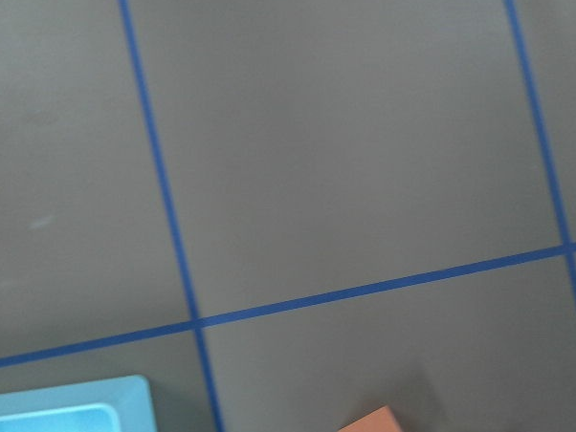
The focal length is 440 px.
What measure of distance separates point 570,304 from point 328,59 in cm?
36.6

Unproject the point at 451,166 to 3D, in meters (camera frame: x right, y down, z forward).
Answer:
(0.173, -0.052, 0.472)

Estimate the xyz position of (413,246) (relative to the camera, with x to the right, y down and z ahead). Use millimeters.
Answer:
(134, 32, 474)

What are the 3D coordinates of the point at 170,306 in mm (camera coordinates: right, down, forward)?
(-128, 99, 483)

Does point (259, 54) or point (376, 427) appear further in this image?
point (259, 54)

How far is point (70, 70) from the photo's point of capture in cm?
48.5

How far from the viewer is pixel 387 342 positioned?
475 millimetres

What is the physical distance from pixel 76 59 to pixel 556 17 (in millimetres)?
516

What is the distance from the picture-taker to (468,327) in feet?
1.549

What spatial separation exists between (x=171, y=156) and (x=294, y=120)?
13.8cm

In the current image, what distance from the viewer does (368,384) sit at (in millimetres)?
476

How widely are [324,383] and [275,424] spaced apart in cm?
7.0

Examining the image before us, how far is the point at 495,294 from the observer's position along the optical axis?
0.471 m

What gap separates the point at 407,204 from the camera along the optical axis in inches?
18.66

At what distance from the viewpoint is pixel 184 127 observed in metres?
0.482

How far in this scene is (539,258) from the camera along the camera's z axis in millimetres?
470

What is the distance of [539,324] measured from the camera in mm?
470

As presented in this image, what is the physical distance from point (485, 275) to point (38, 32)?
21.69 inches

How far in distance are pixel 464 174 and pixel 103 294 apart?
1.347ft

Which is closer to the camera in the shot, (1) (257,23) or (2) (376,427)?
(2) (376,427)
